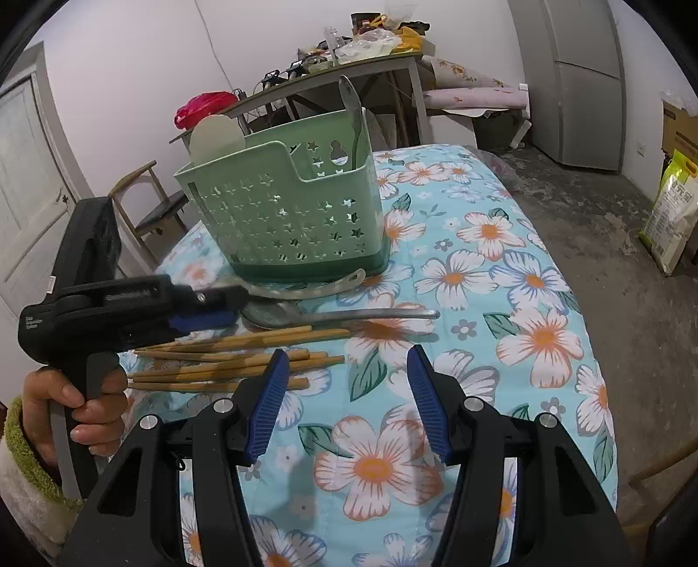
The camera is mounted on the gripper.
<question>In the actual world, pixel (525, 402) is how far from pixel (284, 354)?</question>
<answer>139 millimetres</answer>
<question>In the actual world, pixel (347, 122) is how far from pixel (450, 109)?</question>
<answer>1676 millimetres</answer>
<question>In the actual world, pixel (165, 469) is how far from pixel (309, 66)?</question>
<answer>1350 millimetres</answer>
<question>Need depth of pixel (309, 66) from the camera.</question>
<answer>892 millimetres</answer>
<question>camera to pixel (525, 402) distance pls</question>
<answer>122 millimetres</answer>
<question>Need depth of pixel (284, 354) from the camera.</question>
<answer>112 millimetres</answer>
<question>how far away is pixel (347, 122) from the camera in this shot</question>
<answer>191 millimetres</answer>
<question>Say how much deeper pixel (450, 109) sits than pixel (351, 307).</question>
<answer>1126 millimetres</answer>
